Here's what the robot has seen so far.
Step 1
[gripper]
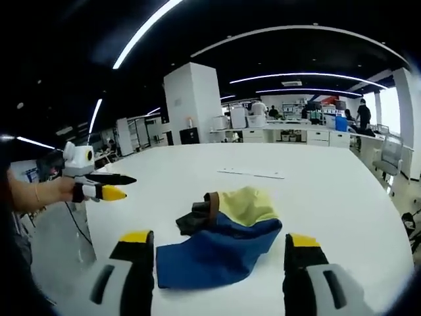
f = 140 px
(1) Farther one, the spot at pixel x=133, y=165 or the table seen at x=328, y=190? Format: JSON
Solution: {"estimate": "spot at pixel x=133, y=165"}
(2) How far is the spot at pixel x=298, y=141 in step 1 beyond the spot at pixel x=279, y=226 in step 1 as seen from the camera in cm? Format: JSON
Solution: {"estimate_cm": 380.4}
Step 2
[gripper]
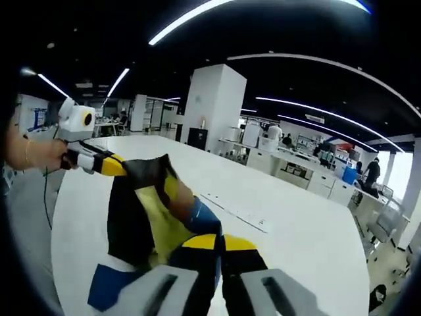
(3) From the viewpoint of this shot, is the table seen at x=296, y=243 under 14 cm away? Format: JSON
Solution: {"estimate": false}
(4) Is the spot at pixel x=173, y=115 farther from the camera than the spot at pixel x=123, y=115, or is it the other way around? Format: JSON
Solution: {"estimate": "spot at pixel x=173, y=115"}
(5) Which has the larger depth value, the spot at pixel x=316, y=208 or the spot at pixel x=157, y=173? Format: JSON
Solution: {"estimate": "spot at pixel x=316, y=208"}
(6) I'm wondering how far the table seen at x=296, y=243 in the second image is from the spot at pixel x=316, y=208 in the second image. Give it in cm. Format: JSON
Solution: {"estimate_cm": 36.4}
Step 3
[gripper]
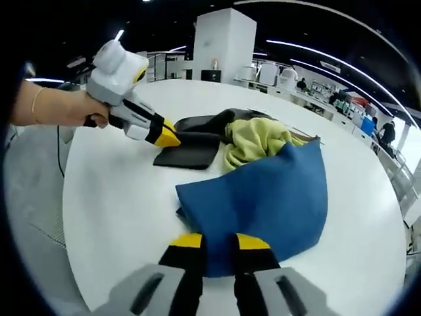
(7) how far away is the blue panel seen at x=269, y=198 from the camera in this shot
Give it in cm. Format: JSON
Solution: {"estimate_cm": 12.8}
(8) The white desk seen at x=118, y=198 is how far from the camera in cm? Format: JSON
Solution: {"estimate_cm": 13.9}
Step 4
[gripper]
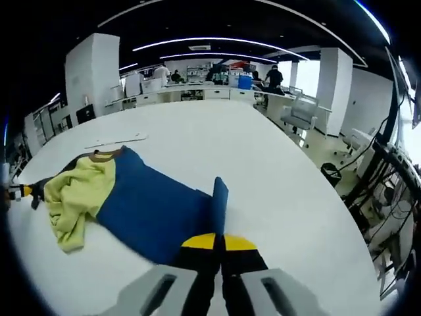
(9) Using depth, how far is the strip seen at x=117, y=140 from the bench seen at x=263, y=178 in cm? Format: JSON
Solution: {"estimate_cm": 46.3}
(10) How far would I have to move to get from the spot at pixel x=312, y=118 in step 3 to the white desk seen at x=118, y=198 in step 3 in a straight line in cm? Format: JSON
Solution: {"estimate_cm": 80.3}
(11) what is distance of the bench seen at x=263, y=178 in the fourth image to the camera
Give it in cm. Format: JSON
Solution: {"estimate_cm": 24.6}
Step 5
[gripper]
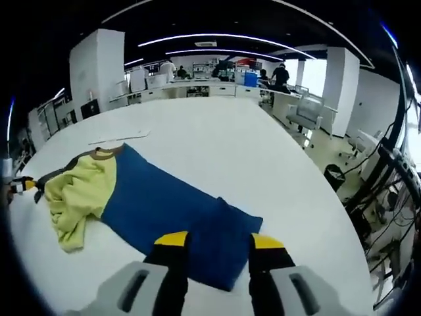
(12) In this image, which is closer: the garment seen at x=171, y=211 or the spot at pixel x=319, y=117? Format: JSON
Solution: {"estimate": "garment seen at x=171, y=211"}
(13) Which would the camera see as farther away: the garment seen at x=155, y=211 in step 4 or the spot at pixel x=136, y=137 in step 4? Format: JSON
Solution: {"estimate": "spot at pixel x=136, y=137 in step 4"}
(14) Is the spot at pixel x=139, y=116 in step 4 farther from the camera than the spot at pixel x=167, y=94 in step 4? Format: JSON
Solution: {"estimate": false}
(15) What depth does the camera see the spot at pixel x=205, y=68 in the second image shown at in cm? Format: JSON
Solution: {"estimate_cm": 261.3}
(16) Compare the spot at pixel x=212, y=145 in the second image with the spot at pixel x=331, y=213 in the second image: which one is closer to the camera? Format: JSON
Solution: {"estimate": "spot at pixel x=331, y=213 in the second image"}
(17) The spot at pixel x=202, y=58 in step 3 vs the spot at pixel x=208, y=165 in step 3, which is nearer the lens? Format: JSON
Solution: {"estimate": "spot at pixel x=208, y=165 in step 3"}
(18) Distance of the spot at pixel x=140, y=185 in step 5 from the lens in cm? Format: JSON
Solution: {"estimate_cm": 21.6}
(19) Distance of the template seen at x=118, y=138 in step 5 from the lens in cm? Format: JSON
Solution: {"estimate_cm": 37.6}
